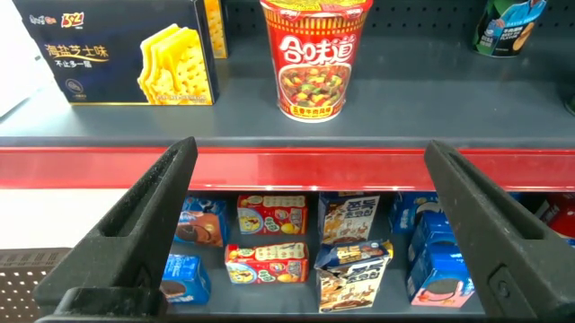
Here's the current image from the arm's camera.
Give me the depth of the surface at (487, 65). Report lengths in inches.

Approx. 15.6 inches

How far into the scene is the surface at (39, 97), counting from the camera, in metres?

Approx. 0.317 metres

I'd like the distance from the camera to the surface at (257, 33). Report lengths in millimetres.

Approx. 453 millimetres

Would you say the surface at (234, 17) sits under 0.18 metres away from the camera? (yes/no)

No

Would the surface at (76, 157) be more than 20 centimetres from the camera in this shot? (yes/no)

Yes

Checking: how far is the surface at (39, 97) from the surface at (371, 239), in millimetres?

Approx. 620 millimetres

